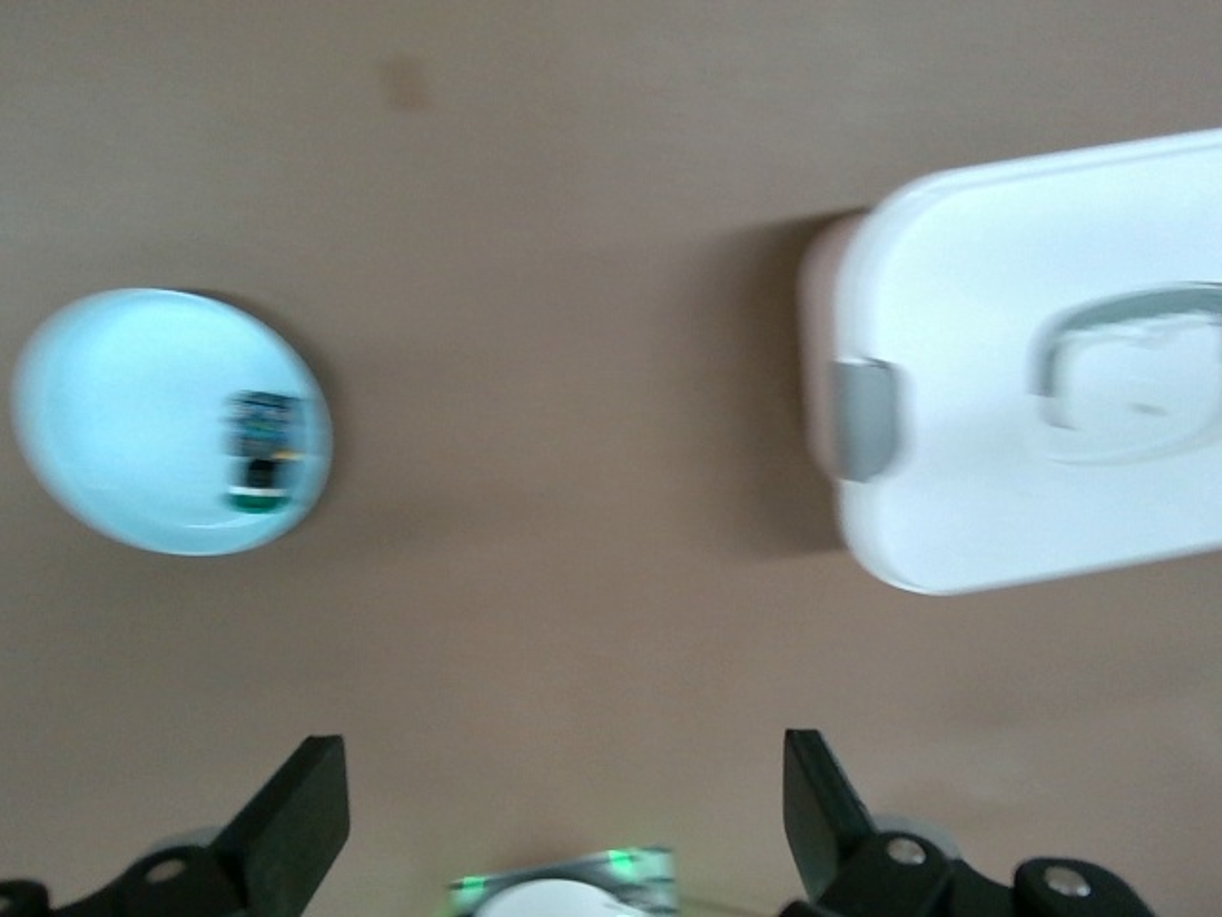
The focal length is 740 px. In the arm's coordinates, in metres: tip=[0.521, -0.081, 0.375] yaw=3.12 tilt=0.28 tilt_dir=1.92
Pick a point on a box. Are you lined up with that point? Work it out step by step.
Box: pixel (1032, 384)
Spot straight below the gripper: (544, 370)
Error right in the picture ≈ 0.258 m
Error up in the picture ≈ 0.017 m
Picture right, in the arm's axes = (cos(yaw), sin(yaw)) = (cos(3.12), sin(3.12)) = (-1.000, 0.022)
Picture up, in the arm's axes = (-sin(yaw), cos(yaw)) = (-0.022, -1.000)
Move = error right * picture right + error up * picture up = 0.258 * (-1.000, 0.022) + 0.017 * (-0.022, -1.000) = (-0.258, -0.011) m
Goal = tip + move = (0.521, -0.081) + (-0.258, -0.011) = (0.263, -0.092) m
Length of the move = sqrt((-0.258)^2 + (-0.011)^2) = 0.258 m
Lined up (within 0.02 m)? 0.258 >= 0.02, so no
